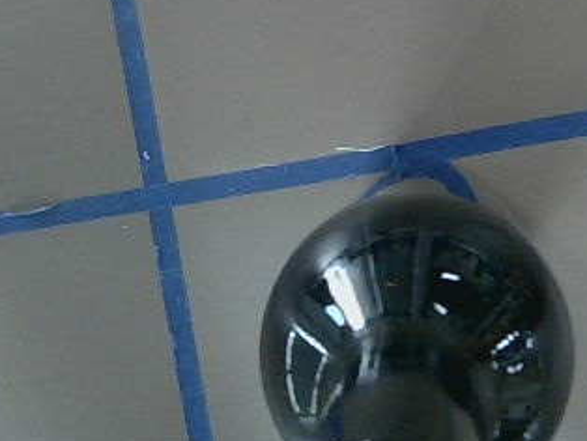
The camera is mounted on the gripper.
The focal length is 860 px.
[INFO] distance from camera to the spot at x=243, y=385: 37.0 cm
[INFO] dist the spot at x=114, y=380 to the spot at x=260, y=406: 6.3 cm
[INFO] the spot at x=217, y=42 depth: 35.0 cm
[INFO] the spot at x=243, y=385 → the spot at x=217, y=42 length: 14.2 cm
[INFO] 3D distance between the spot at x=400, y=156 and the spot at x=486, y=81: 4.5 cm
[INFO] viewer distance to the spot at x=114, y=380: 38.0 cm
